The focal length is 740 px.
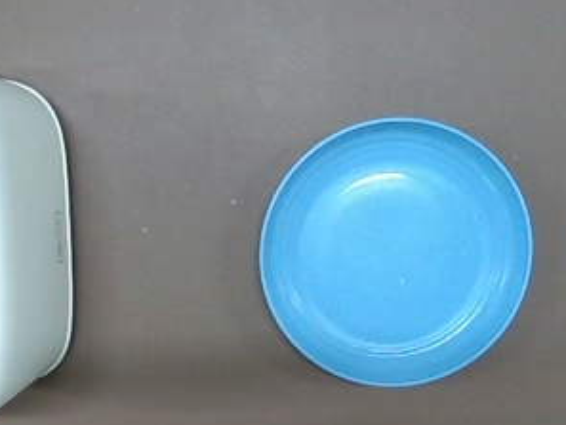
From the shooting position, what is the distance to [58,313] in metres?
0.527

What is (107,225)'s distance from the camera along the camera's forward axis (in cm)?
57.4

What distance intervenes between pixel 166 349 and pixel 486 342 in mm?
246

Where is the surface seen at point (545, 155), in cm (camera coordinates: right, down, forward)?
(19.4, -4.0, 58.1)

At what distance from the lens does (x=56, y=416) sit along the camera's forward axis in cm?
57.9

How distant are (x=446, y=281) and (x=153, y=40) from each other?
28.7 centimetres

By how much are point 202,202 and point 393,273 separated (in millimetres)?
156

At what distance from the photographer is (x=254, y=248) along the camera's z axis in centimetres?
57.8

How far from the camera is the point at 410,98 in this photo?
22.68 inches

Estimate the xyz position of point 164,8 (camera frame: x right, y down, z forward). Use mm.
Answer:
(-90, -151, 569)

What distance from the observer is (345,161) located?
564 millimetres

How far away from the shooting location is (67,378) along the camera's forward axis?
578 mm

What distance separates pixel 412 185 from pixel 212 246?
15.8 centimetres

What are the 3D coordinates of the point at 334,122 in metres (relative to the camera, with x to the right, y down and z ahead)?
(0.037, -0.066, 0.576)

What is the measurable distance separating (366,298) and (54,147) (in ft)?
0.854

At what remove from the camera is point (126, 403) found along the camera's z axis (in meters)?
0.580

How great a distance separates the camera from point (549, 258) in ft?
1.915

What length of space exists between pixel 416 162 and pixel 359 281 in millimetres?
97
